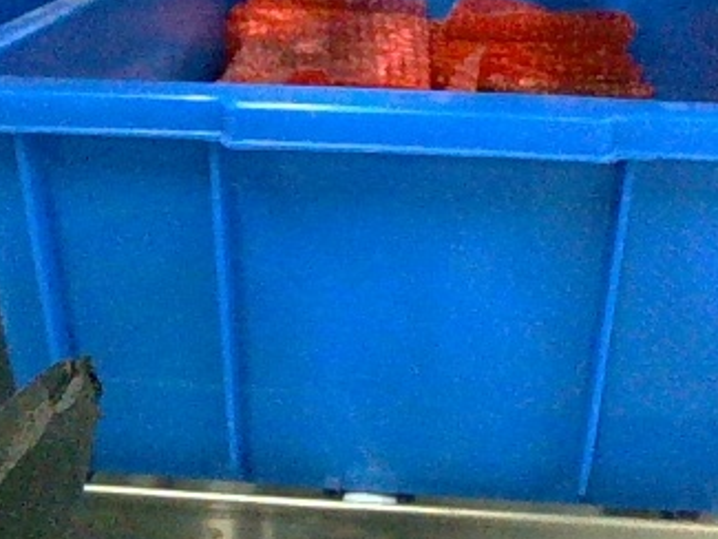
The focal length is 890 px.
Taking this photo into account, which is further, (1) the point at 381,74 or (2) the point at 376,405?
(1) the point at 381,74

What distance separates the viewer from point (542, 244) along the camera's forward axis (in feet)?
0.971

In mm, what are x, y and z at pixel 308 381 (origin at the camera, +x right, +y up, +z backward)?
(-19, -41, -335)

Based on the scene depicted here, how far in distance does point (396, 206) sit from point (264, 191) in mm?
45

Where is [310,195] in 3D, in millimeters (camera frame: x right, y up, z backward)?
(-17, 25, -292)

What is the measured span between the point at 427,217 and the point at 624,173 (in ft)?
0.214

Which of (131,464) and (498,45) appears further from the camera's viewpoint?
(498,45)

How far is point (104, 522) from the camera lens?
337 millimetres

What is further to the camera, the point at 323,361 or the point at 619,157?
the point at 323,361

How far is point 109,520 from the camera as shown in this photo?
0.336 metres

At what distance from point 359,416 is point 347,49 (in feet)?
1.077

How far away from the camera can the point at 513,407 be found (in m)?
0.334

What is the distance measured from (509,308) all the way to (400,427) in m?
0.068

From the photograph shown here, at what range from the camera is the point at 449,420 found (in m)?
0.340

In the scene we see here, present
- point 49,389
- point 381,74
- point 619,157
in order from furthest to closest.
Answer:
point 381,74, point 619,157, point 49,389

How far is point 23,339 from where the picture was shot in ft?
1.115

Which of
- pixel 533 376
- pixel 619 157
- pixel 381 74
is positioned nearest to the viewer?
pixel 619 157

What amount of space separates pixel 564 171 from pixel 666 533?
0.456 ft

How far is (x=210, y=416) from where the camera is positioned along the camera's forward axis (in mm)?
347

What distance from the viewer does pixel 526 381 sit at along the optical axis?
32.7 cm

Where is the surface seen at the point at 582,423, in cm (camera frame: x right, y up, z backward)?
(8.3, -5.7, -33.4)

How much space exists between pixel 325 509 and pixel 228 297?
8.5 centimetres

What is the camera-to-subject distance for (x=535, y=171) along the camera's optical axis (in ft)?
0.921
